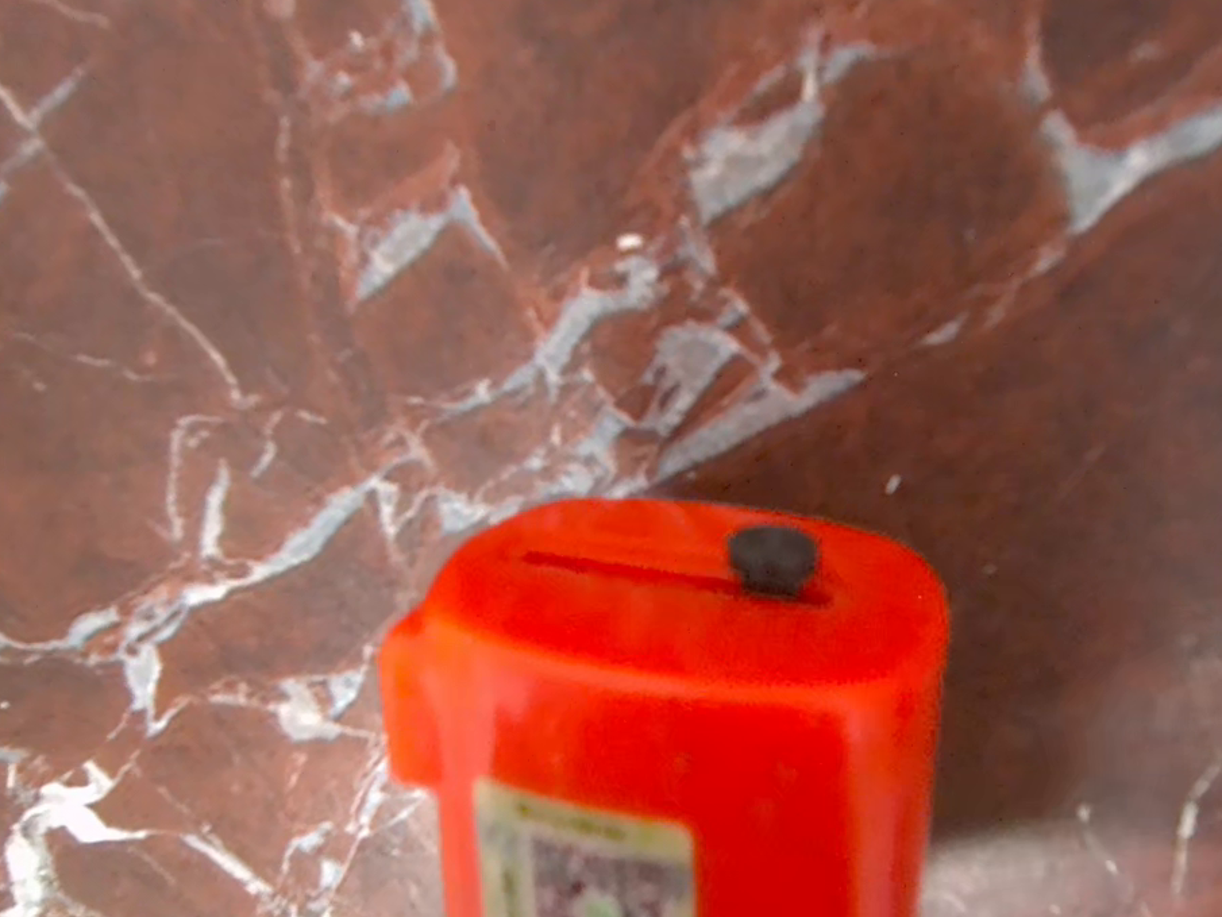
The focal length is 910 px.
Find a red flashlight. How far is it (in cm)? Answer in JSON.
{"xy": [662, 773], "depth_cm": 5.4}
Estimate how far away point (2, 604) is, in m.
0.121
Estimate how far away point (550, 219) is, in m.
0.086
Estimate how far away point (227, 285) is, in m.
0.096
